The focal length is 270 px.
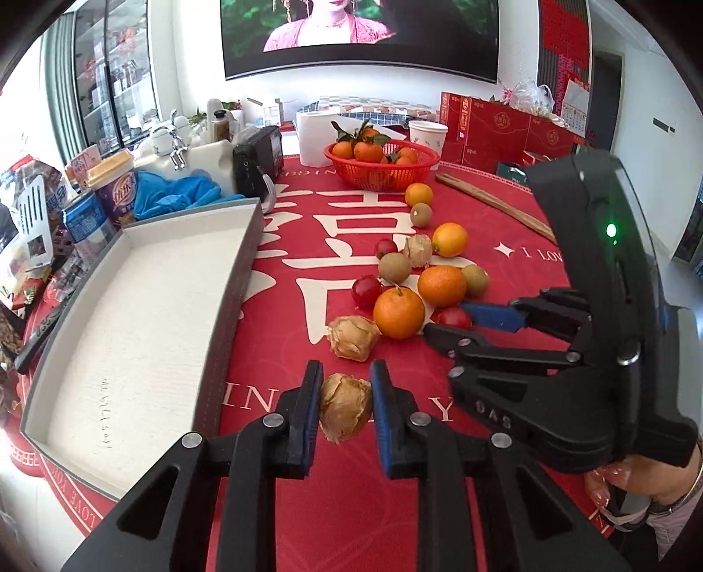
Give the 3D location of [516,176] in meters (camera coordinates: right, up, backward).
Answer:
(0.844, 0.609, -1.031)

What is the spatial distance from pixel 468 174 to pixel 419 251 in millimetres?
333

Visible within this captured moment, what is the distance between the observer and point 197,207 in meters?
0.262

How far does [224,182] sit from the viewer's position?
0.308 meters

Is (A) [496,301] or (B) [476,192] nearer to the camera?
(A) [496,301]

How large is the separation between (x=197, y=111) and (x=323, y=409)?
219.1 centimetres

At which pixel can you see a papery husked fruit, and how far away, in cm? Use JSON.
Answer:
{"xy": [344, 412], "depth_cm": 10.0}

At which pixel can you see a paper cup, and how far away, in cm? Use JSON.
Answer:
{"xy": [427, 139], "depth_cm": 38.7}

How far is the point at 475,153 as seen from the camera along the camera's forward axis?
1.186 metres

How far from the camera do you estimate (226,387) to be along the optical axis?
16.2 centimetres

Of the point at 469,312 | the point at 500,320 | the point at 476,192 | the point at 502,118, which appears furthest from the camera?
the point at 502,118

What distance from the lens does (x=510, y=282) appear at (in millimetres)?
226

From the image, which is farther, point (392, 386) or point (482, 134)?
point (482, 134)

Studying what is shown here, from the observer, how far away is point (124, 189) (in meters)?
0.249

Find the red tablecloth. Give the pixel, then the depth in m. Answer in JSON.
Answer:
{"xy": [505, 220], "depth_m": 0.311}

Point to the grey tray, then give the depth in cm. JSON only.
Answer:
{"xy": [229, 317], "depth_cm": 17.7}

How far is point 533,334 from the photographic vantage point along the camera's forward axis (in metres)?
0.183

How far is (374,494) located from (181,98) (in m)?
2.400

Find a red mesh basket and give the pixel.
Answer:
[381, 174]

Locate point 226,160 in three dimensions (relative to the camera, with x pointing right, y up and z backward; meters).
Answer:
(-0.155, 0.182, -0.293)

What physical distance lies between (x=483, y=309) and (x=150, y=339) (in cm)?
26.3

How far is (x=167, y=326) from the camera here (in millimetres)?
192
